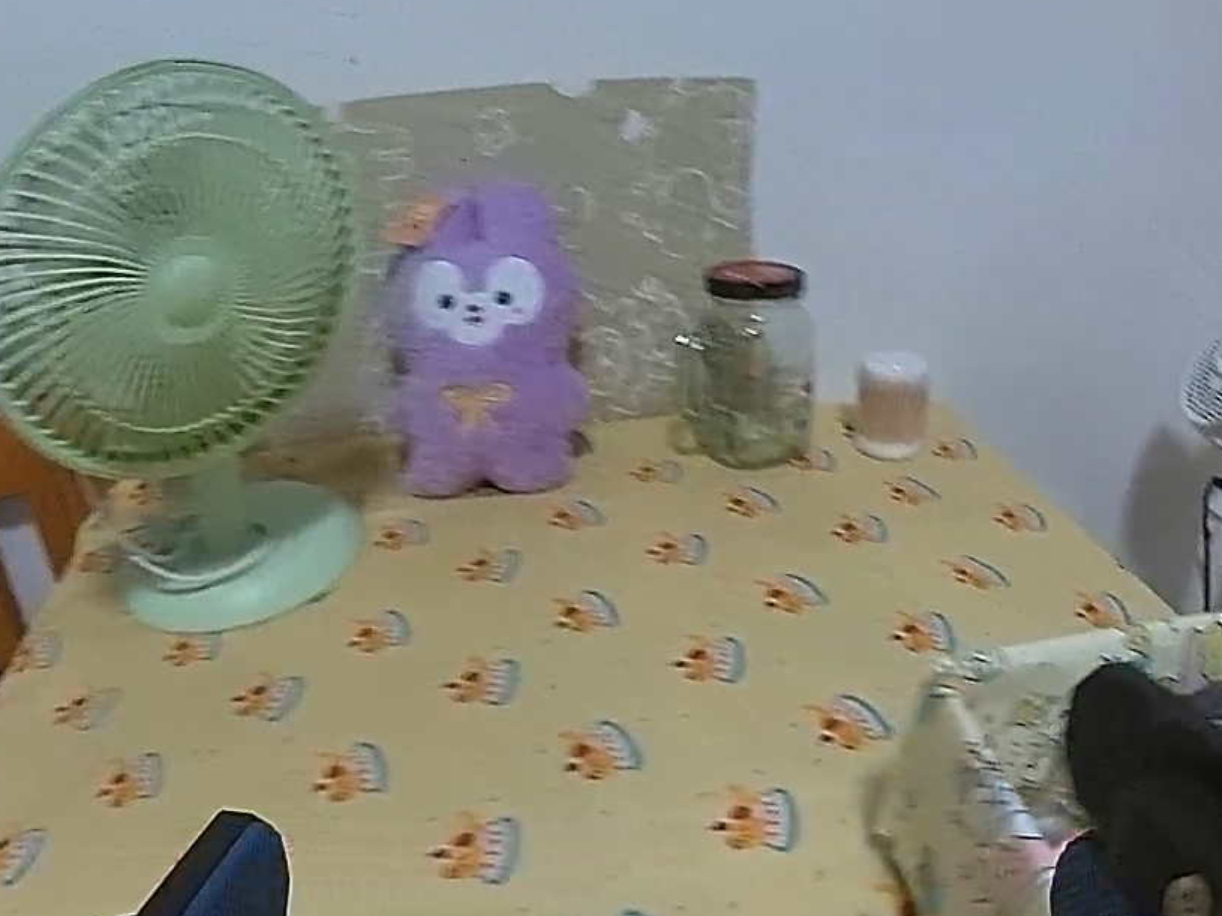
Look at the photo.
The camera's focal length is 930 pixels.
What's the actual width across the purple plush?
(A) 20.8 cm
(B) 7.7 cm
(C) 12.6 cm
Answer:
C
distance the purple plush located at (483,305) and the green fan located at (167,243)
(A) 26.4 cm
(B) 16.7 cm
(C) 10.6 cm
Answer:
A
